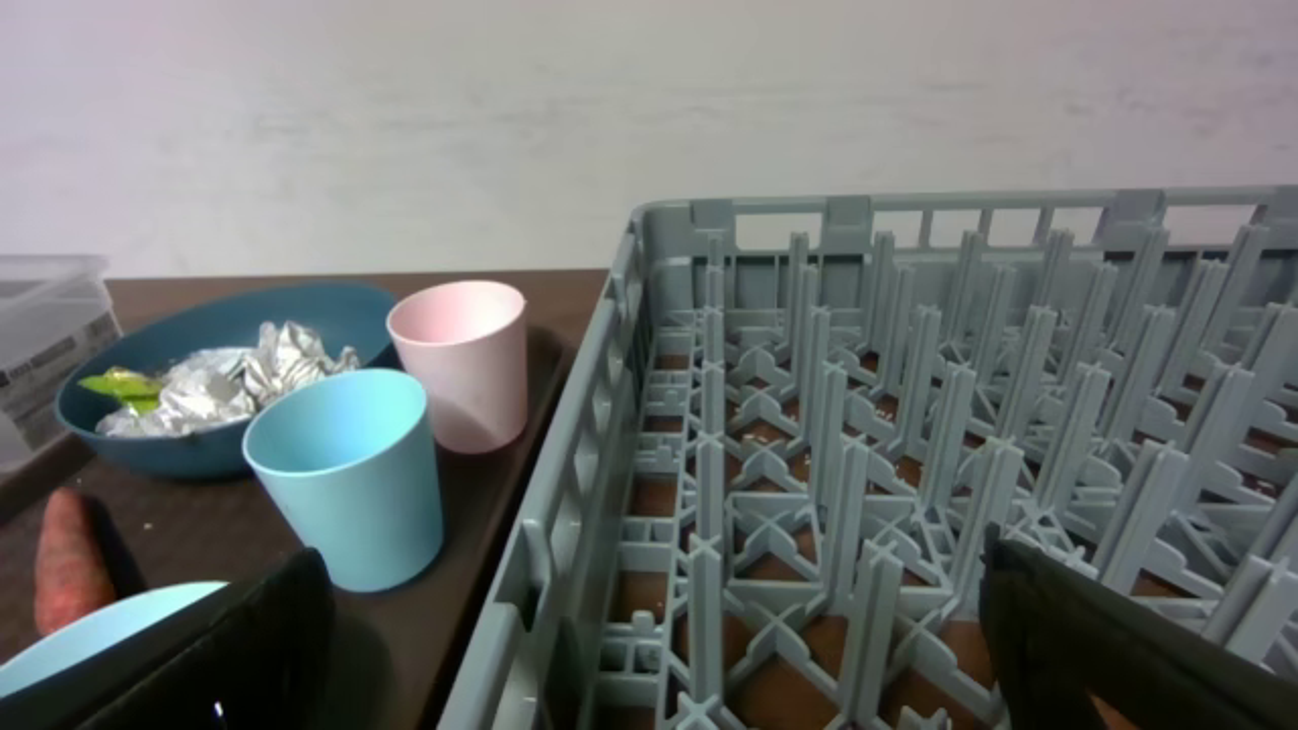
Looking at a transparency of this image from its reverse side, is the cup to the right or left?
right

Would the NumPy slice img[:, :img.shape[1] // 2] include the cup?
yes

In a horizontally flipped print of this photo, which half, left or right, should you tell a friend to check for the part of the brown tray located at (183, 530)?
right

